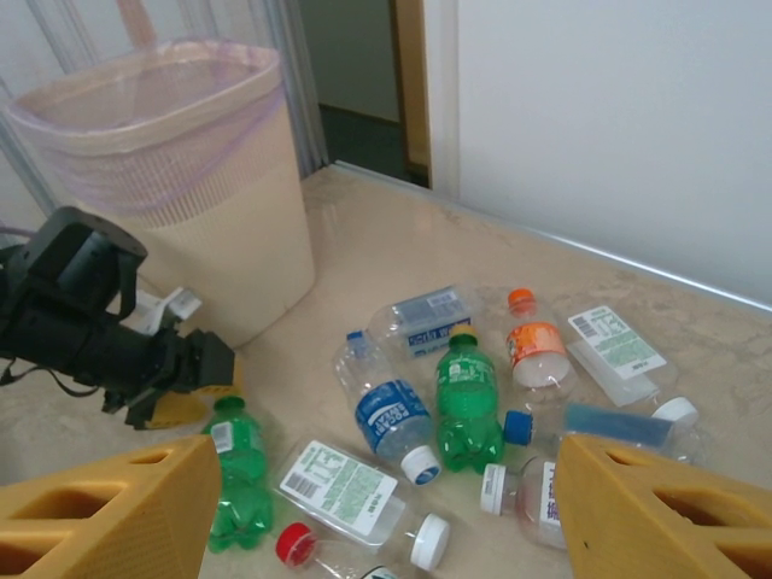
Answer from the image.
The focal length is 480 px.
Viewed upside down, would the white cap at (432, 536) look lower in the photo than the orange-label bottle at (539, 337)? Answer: No.
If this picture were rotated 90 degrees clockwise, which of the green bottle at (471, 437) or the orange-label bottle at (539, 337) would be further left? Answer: The green bottle.
